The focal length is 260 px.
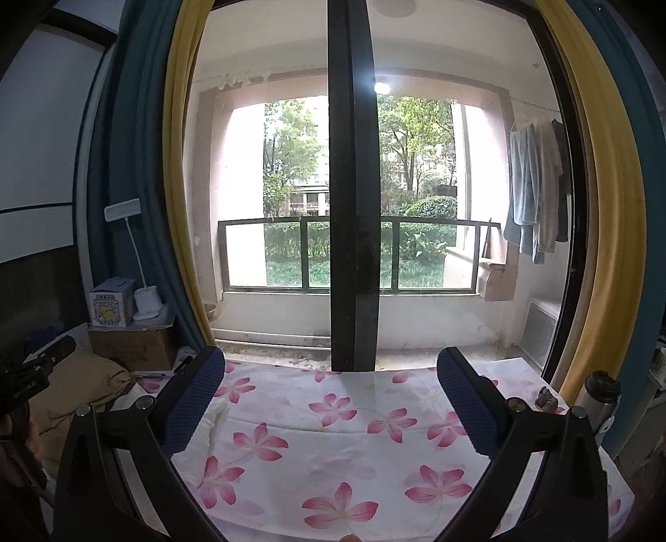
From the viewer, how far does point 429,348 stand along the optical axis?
2012 millimetres

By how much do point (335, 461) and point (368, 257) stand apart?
0.476 meters

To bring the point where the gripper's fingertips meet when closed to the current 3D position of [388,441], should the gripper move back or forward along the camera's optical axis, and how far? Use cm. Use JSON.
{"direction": "forward", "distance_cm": 25.0}

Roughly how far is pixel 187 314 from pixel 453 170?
2.005 m

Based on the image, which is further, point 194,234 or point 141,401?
point 194,234

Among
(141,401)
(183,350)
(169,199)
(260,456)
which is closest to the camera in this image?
(141,401)

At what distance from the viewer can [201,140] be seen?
170.8 centimetres

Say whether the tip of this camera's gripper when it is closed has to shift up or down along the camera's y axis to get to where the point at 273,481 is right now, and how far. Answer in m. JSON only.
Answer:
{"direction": "down", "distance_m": 0.282}

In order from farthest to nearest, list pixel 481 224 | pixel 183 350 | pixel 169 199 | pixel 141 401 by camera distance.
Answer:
pixel 481 224
pixel 183 350
pixel 169 199
pixel 141 401

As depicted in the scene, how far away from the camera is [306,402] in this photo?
503mm

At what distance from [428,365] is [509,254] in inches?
43.90

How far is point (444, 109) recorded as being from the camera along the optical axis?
5.167 feet

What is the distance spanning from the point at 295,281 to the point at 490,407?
6.924 ft

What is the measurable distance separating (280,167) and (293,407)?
1822 millimetres

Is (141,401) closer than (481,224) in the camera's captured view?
Yes

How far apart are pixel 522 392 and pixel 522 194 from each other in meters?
1.195

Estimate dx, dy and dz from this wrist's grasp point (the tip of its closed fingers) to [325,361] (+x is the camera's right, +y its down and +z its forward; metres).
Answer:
(-0.044, 0.601, 1.790)

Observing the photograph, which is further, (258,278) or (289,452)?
(258,278)

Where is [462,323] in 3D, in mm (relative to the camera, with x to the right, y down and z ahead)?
(1103, 380, 1942)

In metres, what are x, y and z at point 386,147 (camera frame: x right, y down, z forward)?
(0.422, -0.998, 1.757)

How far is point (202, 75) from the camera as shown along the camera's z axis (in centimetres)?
133.0

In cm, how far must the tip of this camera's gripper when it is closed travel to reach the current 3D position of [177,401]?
8.0

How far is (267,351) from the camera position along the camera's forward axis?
2049 millimetres

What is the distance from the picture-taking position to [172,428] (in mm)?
66

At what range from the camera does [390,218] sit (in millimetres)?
1949

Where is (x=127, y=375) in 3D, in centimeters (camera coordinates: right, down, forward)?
(-46.5, 22.2, 42.0)

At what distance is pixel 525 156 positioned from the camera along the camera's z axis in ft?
3.297
